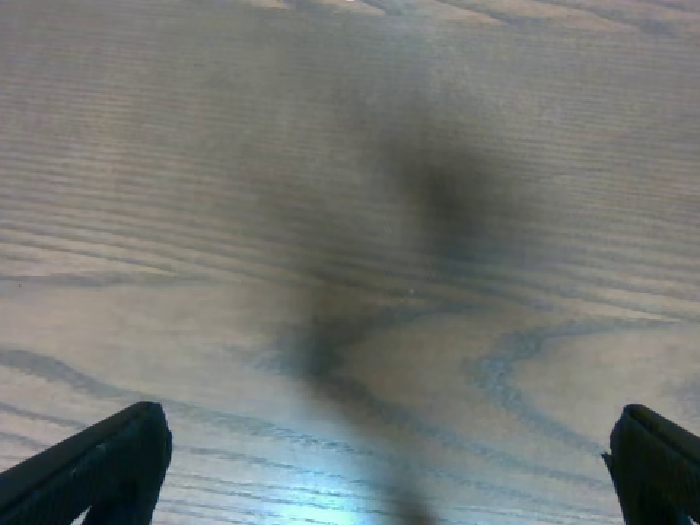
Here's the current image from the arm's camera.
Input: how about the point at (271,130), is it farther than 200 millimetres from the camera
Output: Yes
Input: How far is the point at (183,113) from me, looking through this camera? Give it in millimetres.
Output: 294 millimetres
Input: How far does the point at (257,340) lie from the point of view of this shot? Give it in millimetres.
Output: 253 millimetres
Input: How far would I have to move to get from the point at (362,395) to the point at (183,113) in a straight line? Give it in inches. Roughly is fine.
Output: 8 inches
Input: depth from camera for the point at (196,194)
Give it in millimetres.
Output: 278 millimetres
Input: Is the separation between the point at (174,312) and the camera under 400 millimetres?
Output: Yes
